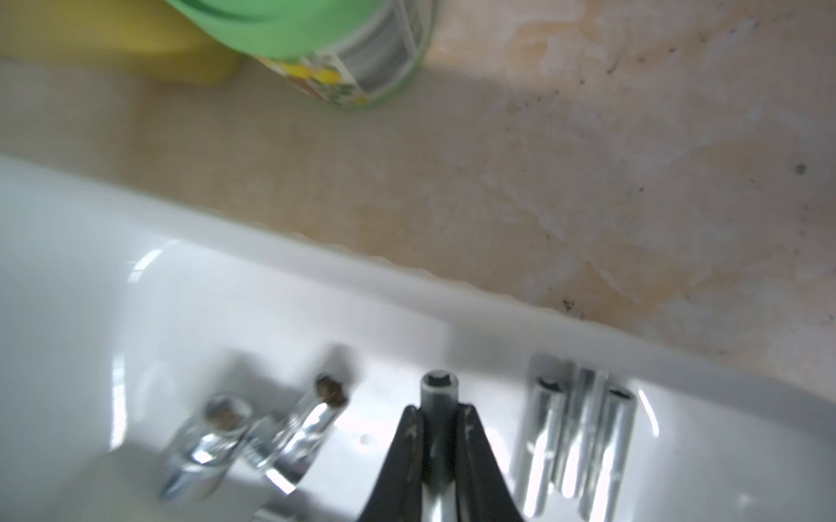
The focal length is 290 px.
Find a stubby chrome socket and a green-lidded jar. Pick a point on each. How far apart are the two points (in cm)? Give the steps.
Stubby chrome socket: pixel (198, 455), depth ~ 11.2 cm
Green-lidded jar: pixel (346, 49), depth ~ 7.4 cm
Offset across the image ~ 13.8 cm
Depth offset = 11.2 - 7.4 = 3.8 cm
Distance = sqrt(offset across the image**2 + depth offset**2) = sqrt(13.8**2 + 3.8**2) = 14.3 cm
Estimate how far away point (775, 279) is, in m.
0.106
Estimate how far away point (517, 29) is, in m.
0.105
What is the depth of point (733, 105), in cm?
10.2
